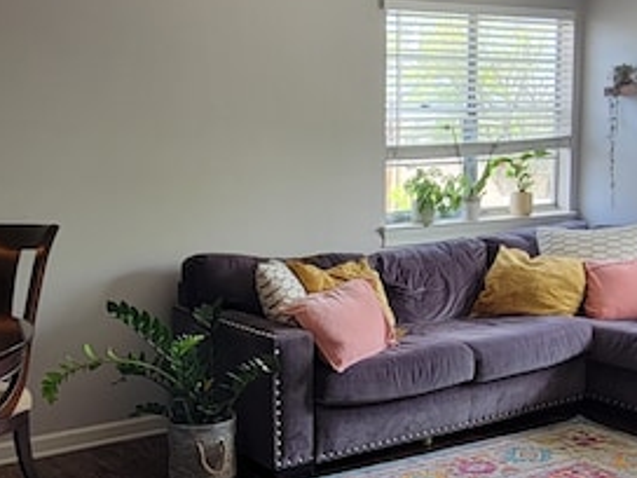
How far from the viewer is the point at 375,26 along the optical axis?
506 centimetres

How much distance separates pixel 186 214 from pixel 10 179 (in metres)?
0.85

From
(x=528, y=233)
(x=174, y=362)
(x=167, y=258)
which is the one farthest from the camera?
(x=528, y=233)

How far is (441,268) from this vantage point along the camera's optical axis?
16.2 ft

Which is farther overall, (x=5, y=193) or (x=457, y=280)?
(x=457, y=280)

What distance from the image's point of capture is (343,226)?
16.7 ft

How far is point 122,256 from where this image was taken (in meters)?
4.39

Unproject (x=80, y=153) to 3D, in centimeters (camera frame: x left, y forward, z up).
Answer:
(107, 425, 38)

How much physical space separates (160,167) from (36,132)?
0.60 m

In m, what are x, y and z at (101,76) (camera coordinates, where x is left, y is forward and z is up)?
(0.98, 4.28, 0.73)

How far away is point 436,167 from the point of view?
5513 millimetres

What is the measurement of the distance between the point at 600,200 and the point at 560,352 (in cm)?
185

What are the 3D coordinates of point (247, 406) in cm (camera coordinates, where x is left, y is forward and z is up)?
(30, 392, -70)

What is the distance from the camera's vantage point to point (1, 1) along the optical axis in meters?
4.02

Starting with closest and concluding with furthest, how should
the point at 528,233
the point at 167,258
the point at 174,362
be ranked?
1. the point at 174,362
2. the point at 167,258
3. the point at 528,233

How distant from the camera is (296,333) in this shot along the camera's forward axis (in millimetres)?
3837

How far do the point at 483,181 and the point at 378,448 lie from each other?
2130mm

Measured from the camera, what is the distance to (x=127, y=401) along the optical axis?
447cm

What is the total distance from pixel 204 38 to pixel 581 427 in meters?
2.59

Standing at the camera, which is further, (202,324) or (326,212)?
(326,212)

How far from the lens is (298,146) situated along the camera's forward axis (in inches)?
192

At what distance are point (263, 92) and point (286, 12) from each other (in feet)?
1.39
